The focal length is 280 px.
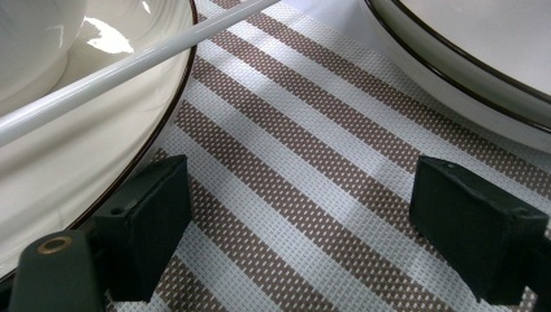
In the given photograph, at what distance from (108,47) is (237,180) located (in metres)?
0.089

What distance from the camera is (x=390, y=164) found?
0.110 metres

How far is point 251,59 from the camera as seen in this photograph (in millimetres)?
137

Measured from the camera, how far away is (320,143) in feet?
0.375

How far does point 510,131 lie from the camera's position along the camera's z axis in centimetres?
9.2

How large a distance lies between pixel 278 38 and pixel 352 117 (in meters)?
0.059

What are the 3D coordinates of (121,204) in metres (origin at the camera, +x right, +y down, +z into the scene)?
(-0.033, 0.010, 0.060)

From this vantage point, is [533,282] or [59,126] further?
[59,126]

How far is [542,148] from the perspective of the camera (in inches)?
3.59

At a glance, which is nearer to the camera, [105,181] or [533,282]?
[533,282]

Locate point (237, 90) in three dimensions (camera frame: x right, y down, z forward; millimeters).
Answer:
(-17, -30, 128)

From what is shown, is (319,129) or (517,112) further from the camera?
(319,129)

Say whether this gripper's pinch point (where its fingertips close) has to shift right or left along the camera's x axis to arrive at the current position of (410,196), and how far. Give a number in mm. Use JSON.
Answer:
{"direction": "right", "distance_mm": 40}

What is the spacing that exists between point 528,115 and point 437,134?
1.37 inches

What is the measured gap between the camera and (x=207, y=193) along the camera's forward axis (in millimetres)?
104

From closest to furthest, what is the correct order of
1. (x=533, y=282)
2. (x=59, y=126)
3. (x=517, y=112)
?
(x=533, y=282) → (x=517, y=112) → (x=59, y=126)

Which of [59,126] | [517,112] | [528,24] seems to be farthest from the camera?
[528,24]

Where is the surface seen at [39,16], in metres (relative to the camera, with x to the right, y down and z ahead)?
(-0.068, -0.040, 0.080)

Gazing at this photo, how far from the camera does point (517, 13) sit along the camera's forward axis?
14.4cm

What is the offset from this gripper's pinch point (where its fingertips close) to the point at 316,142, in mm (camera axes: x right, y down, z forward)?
(7, -13, 1)

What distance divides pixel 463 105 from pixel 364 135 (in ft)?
0.116

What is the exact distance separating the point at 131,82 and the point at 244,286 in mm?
93

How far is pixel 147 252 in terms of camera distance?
62 mm

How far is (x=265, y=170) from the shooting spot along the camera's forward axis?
0.357ft

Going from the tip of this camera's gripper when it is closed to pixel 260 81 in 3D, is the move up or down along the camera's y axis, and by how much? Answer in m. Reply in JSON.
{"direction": "up", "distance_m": 0.042}

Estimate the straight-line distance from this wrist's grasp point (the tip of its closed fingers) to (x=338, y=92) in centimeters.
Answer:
4.2
